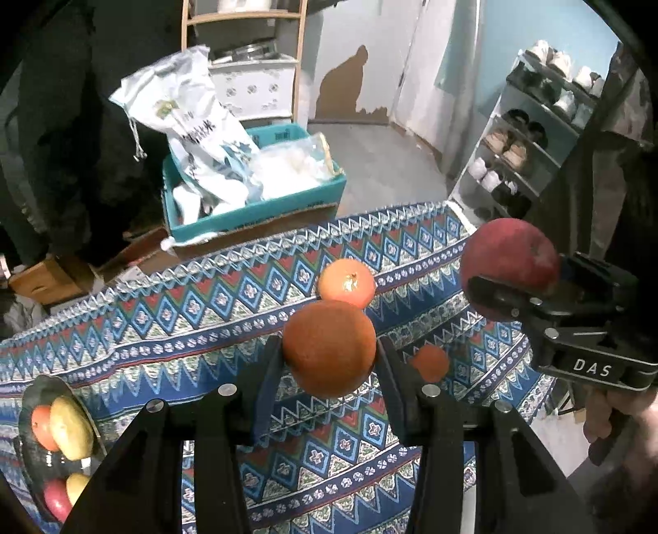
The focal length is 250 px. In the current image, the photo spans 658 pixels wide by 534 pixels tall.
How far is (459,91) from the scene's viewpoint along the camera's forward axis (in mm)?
958

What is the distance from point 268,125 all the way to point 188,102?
27.2cm

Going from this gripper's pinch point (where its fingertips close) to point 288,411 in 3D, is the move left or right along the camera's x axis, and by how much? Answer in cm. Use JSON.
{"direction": "left", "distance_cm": 4.0}

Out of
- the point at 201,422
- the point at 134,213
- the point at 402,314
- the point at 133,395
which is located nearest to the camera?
the point at 201,422

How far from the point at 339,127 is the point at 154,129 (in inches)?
54.99

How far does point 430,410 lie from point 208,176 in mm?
490

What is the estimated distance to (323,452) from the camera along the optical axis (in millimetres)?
219

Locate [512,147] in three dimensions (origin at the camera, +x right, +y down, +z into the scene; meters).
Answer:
(0.757, -0.530, 0.723)

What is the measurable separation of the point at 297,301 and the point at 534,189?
105.3 centimetres

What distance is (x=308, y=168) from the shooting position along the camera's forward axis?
469 mm

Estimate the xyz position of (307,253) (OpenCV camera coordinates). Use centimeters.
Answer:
(-2.6, -3.1, 33.1)

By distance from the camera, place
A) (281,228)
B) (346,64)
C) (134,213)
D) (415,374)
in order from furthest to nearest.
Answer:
1. (346,64)
2. (134,213)
3. (281,228)
4. (415,374)

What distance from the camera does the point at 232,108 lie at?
49.3 centimetres

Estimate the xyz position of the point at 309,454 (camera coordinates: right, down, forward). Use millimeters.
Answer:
(-19, 185, 214)

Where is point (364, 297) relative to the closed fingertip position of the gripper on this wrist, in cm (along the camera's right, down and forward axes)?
(4.2, -1.2, 15.4)

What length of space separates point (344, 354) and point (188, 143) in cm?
43.9

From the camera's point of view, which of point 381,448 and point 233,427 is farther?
point 381,448

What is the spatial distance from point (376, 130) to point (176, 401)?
1767 millimetres

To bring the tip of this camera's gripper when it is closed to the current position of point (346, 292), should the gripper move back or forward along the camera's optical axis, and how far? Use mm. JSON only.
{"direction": "forward", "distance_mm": 148}

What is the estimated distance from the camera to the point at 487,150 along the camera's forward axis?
0.837 metres

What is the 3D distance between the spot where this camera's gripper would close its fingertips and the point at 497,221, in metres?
0.136

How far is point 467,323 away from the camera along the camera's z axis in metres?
0.328

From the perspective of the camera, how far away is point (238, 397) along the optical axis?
7.3cm

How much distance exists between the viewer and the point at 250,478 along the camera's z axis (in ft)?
0.602

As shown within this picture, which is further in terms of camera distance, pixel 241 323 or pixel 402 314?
pixel 402 314

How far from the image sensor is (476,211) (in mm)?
1060
